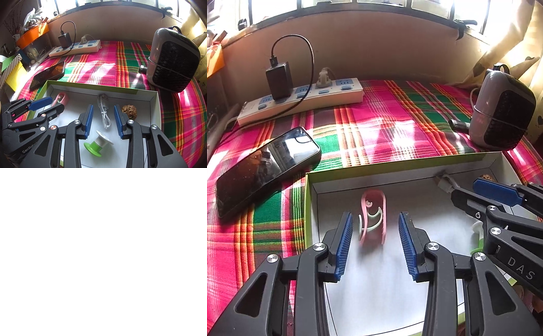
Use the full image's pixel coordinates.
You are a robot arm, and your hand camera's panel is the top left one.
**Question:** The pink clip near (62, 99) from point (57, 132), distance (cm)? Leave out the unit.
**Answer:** 10.1

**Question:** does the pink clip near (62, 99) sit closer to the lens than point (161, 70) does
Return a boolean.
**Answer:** False

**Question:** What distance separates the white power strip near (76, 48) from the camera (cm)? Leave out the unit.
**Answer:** 27.9

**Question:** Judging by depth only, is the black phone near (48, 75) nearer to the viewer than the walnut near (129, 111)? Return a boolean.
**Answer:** False

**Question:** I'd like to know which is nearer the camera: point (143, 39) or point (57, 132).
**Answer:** point (57, 132)

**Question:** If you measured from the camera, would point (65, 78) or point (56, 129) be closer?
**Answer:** point (56, 129)

